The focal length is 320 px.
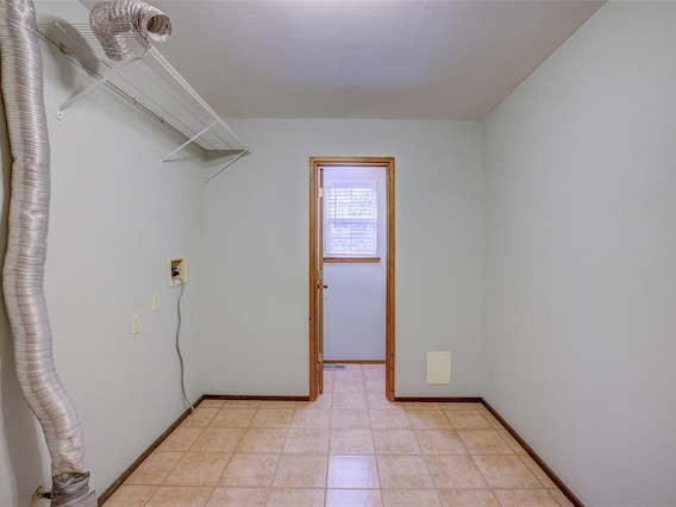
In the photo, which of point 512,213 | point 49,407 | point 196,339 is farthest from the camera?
point 196,339

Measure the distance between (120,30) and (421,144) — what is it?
2.14 metres

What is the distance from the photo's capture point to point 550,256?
1778 millimetres

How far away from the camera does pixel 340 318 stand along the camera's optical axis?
371 centimetres

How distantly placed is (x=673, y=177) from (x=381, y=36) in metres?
1.36

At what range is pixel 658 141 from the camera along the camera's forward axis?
1.16 m

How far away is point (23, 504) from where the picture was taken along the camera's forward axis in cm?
119

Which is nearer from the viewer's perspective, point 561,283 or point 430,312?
point 561,283

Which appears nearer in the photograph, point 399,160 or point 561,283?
point 561,283

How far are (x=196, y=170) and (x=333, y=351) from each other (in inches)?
94.9

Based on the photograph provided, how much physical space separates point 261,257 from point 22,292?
169 centimetres

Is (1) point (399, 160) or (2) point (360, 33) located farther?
(1) point (399, 160)

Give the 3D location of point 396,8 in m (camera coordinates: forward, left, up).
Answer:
(1.41, -0.26, 1.09)

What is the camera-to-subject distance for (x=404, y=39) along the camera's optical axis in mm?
1618

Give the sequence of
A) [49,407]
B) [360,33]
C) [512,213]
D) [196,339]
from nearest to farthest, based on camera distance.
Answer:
[49,407]
[360,33]
[512,213]
[196,339]

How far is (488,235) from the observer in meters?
2.58

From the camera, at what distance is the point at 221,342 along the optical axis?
2717 mm

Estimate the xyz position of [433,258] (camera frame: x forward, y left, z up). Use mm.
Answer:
(2691, -815, -45)

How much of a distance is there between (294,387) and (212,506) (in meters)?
1.16

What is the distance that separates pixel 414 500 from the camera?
1.60m

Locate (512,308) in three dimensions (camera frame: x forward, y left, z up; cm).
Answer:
(220, -122, -39)

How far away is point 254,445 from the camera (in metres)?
2.08

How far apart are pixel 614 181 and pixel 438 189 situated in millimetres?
1404
